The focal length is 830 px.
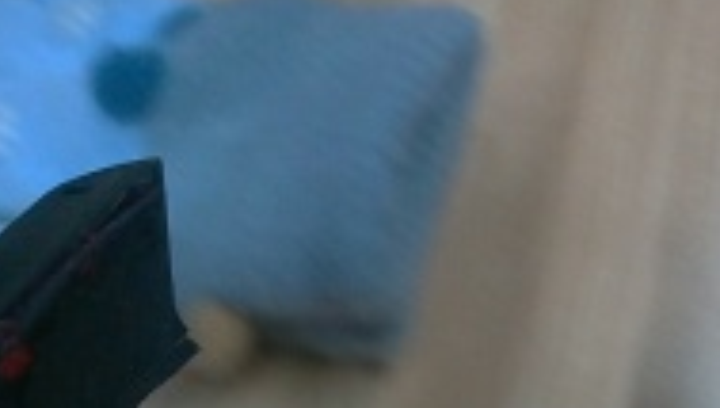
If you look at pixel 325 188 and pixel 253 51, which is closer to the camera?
pixel 325 188

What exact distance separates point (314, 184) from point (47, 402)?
0.254 feet

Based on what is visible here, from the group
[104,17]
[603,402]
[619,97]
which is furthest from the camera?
[104,17]

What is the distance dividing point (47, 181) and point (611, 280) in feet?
0.361

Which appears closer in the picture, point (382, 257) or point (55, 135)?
point (382, 257)

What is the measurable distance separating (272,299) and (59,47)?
83mm

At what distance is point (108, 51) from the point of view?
178 millimetres

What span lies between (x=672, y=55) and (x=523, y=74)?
1.19 inches

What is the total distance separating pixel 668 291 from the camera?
0.141 m

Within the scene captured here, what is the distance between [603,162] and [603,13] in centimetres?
3.7

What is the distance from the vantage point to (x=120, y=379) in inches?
3.39

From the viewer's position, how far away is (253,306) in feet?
0.475

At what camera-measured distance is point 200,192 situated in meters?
0.154

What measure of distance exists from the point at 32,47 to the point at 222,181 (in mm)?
64

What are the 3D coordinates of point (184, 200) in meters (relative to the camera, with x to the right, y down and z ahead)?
(-0.032, -0.001, 0.155)

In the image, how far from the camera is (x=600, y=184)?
0.153 m

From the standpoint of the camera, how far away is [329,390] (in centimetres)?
14.6

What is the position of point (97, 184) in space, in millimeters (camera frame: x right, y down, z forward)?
(-29, -2, 94)

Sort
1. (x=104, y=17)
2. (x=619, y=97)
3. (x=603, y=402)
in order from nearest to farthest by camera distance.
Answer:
1. (x=603, y=402)
2. (x=619, y=97)
3. (x=104, y=17)

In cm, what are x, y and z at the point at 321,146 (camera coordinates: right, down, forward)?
(-0.7, -1.0, 14.9)

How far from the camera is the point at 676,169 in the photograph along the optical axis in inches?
5.95

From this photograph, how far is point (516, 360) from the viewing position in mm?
141

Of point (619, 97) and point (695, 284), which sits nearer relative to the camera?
point (695, 284)
